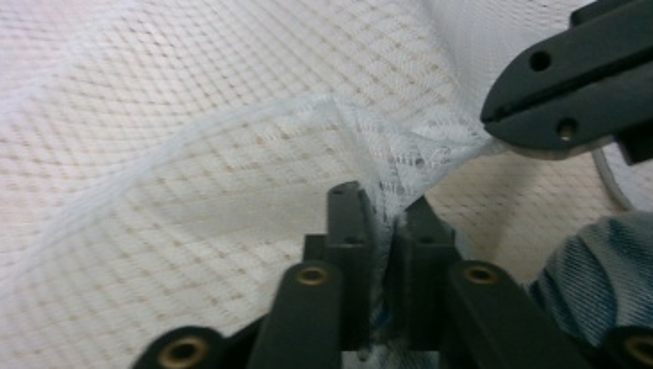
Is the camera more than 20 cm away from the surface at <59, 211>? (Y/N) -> N
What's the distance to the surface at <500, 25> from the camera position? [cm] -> Close to 22.5 cm.
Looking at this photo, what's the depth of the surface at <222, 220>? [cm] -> Close to 15.1 cm.
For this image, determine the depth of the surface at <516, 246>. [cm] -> That's 16.5 cm.
